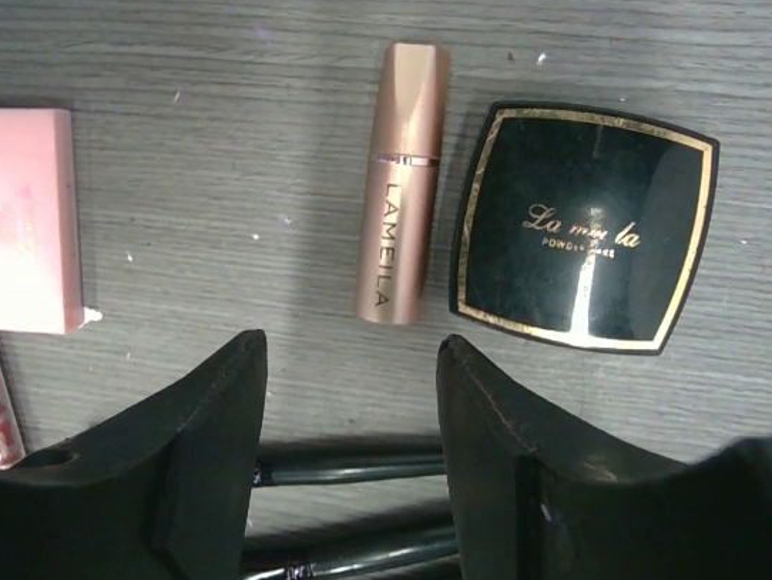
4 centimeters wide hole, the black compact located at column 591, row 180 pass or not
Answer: No.
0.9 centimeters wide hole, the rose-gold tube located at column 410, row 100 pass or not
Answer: No.
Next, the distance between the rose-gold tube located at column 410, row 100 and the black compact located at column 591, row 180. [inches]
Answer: Roughly 2.1 inches.
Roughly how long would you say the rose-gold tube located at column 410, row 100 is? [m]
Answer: Roughly 0.079 meters.
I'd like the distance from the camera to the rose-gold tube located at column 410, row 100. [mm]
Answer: Roughly 171 millimeters.
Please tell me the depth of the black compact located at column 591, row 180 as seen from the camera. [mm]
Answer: Roughly 166 millimeters.
